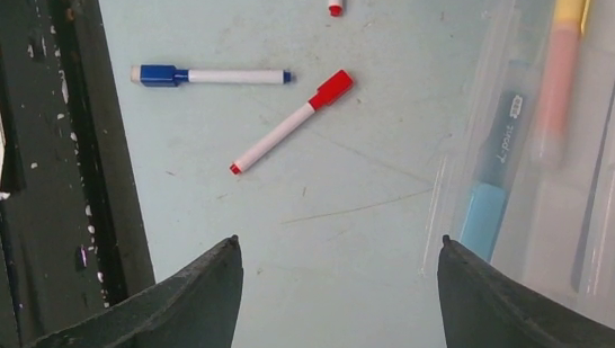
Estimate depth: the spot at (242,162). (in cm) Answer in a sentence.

The range from the camera to the spot at (242,162) is 34.1 cm.

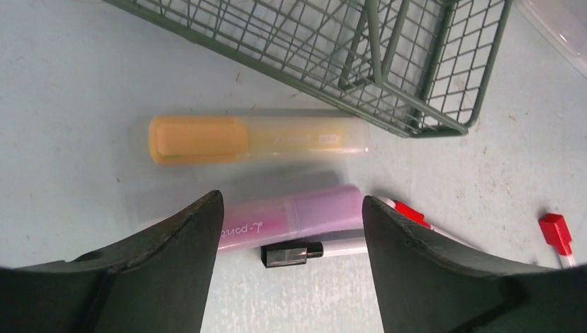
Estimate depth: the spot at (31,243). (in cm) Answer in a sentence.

The range from the camera to the spot at (31,243) is 13.8 cm.

